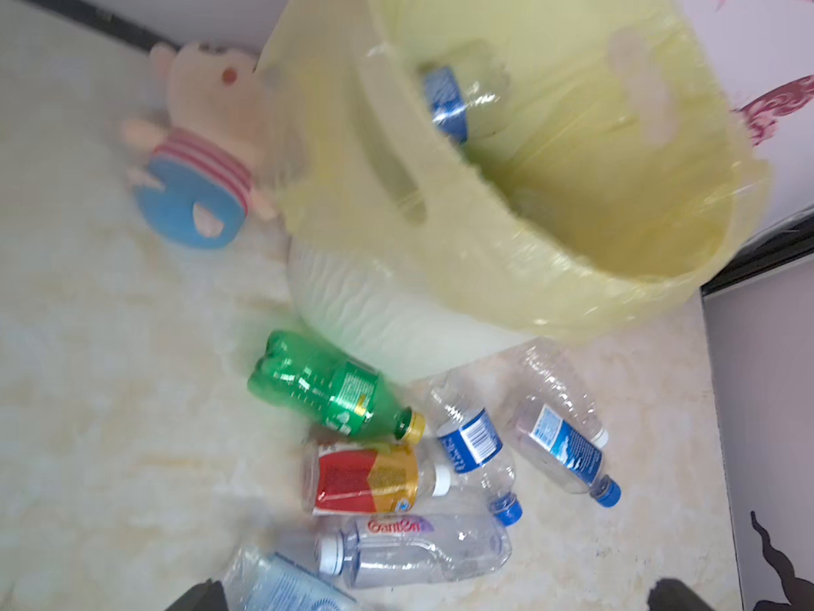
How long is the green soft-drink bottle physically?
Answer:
roughly 15.7 cm
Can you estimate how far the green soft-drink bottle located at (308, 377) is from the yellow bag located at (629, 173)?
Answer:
roughly 30.6 cm
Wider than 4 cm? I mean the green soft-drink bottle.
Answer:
yes
